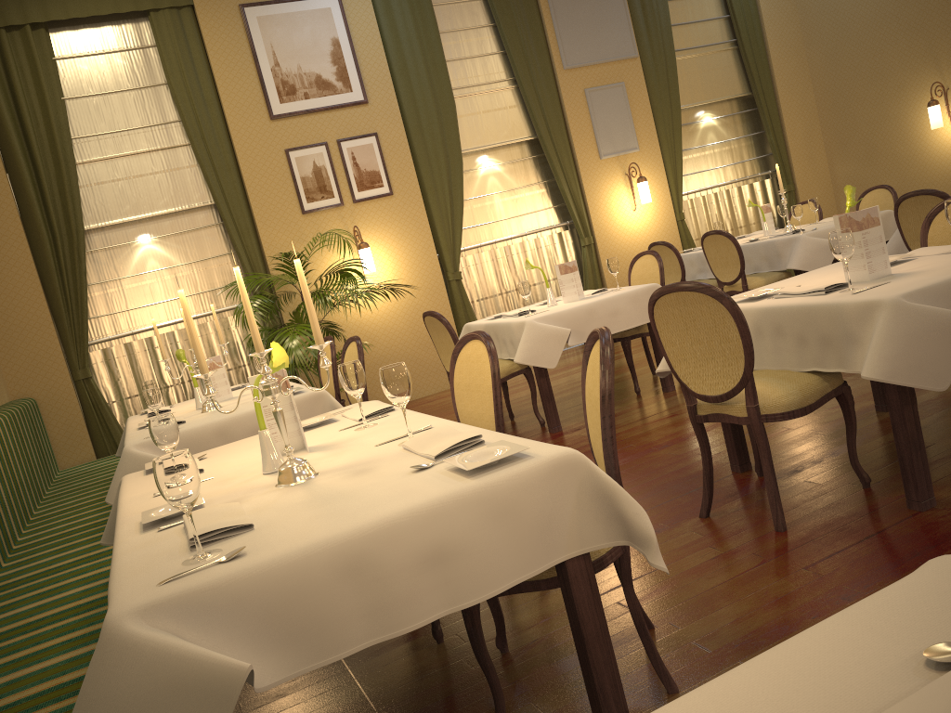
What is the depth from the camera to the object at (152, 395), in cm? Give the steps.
Edges: (150, 379), (157, 414)
Real size parallel to the image plane ~ 21.8 cm
Size in the image = sqrt((157 - 150)**2 + (414 - 379)**2) = 36 px
Focal length ~ 820 px
Depth = focal length * real size / size in the image = 820 * 21.8 / 36 = 496.6 cm
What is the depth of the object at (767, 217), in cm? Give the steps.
Edges: (764, 204), (772, 235)
Real size parallel to the image plane ~ 29.4 cm
Size in the image = sqrt((772 - 764)**2 + (235 - 204)**2) = 32 px
Depth = focal length * real size / size in the image = 820 * 29.4 / 32 = 753.4 cm
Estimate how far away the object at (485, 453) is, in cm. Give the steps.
Edges: (452, 458), (528, 447)
Real size parallel to the image plane ~ 17.7 cm
Size in the image = sqrt((528 - 452)**2 + (458 - 447)**2) = 77 px
Depth = focal length * real size / size in the image = 820 * 17.7 / 77 = 188.5 cm
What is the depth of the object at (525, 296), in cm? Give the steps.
Edges: (528, 281), (529, 314)
Real size parallel to the image plane ~ 21.8 cm
Size in the image = sqrt((529 - 528)**2 + (314 - 281)**2) = 33 px
Depth = focal length * real size / size in the image = 820 * 21.8 / 33 = 541.7 cm
